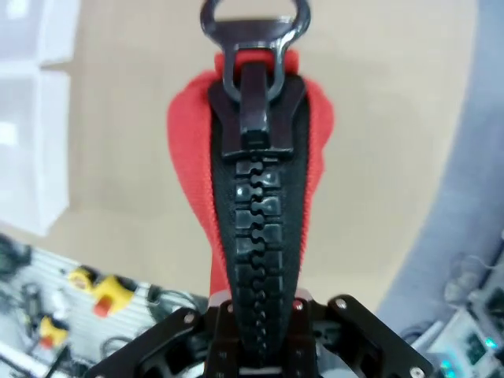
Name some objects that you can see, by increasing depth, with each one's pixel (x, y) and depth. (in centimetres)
1. white plastic bin: [34, 102]; 30.6 cm
2. black cable: [159, 305]; 57.7 cm
3. yellow and black tool: [53, 334]; 62.8 cm
4. black cable: [106, 350]; 69.4 cm
5. black cable: [410, 334]; 166.6 cm

